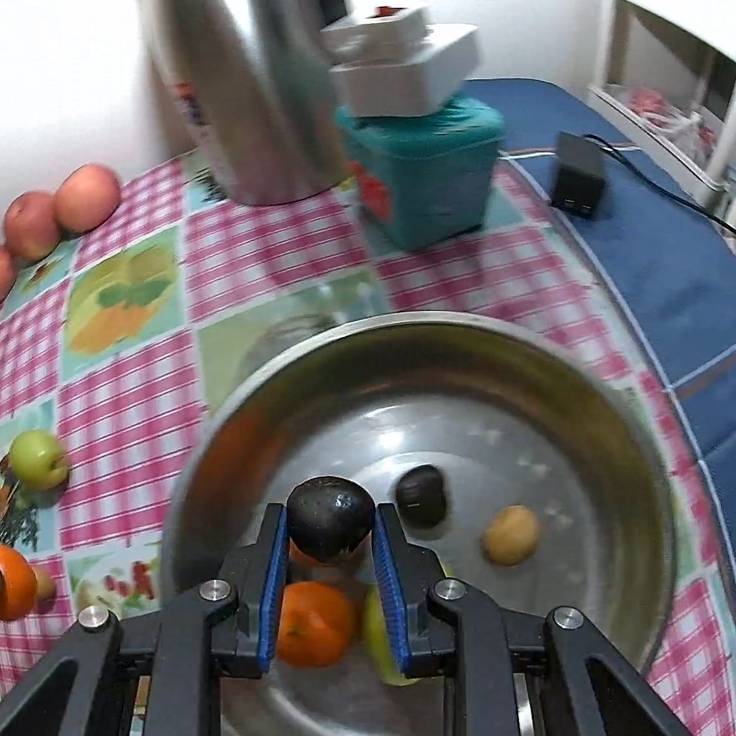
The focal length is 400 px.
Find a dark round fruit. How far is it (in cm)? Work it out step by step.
Pixel: (329, 516)
Endpoints: (289, 495), (365, 539)
Apparent span = sqrt((365 - 289)^2 + (539 - 495)^2) = 88 px
Real span ≈ 2.5 cm
Depth = focal length * real span / apparent span = 400 * 2.5 / 88 = 11.4 cm
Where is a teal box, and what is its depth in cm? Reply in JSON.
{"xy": [422, 169], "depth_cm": 16.8}
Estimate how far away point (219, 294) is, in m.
0.244
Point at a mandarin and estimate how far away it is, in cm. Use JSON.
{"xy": [313, 623], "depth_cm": 13.8}
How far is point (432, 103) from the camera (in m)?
0.138
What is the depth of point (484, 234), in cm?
22.7
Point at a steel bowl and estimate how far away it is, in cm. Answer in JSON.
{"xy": [619, 409], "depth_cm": 14.1}
